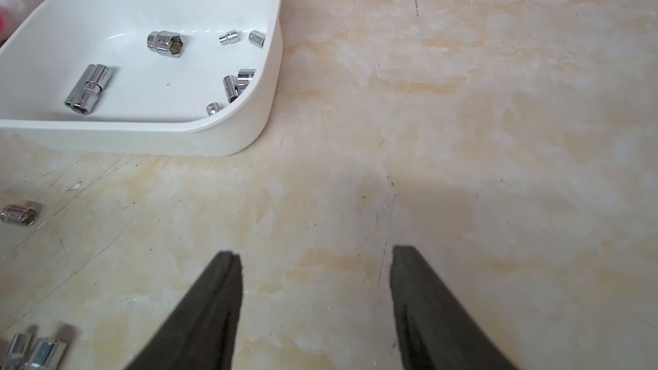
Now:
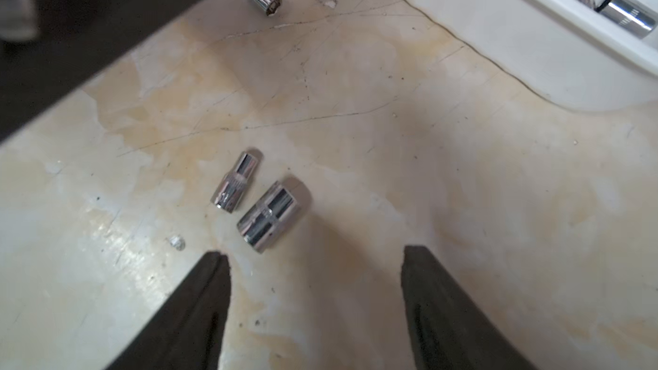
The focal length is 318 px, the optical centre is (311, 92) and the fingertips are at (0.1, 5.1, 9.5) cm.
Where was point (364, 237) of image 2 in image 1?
[122, 331]
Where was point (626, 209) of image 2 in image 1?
[288, 189]
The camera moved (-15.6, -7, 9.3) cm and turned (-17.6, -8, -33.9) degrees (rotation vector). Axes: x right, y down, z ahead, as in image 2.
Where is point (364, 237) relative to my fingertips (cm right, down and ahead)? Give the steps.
Same point in image 1: (122, 331)
Lens distortion: small
Corrected for the turn = (122, 331) rotated by (17.6, 8, 33.9) degrees = (136, 94)
Shift in x = 136 - 364 = -228 px
Pixels from centre = 136 - 311 = -175 px
Depth = (focal length · move right - pixels from centre · move ahead) / shift = (318 · (-15.6) - (-175) · 9.3) / (-228) = (-4960.8 - (-1627.5)) / (-228) = -3333.3 / (-228) = 14.6 cm
Right of the camera ≈ 2.4 cm
Down from the camera ≈ 6.2 cm
Offset = (right, down, depth) - fingertips = (2.4, 6.2, 14.6) - (0.1, 5.1, 9.5) = (2.3, 1.1, 5.1) cm
Between the fingers? no
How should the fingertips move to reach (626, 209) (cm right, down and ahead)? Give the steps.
Same point in image 1: (288, 189)
Lens distortion: small
Corrected for the turn = (288, 189) rotated by (17.6, 8, 33.9) degrees = (310, 78)
Shift in x = 310 - 626 = -316 px
Pixels from centre = 310 - 311 = -1 px
Depth = (focal length · move right - pixels from centre · move ahead) / shift = (318 · (-15.6) - (-1) · 9.3) / (-316) = (-4960.8 - (-9.3)) / (-316) = -4951.5 / (-316) = 15.7 cm
Right of the camera ≈ 15.5 cm
Down from the camera ≈ 5.4 cm
Offset = (right, down, depth) - fingertips = (15.5, 5.4, 15.7) - (0.1, 5.1, 9.5) = (15.4, 0.3, 6.2) cm
Between the fingers? no
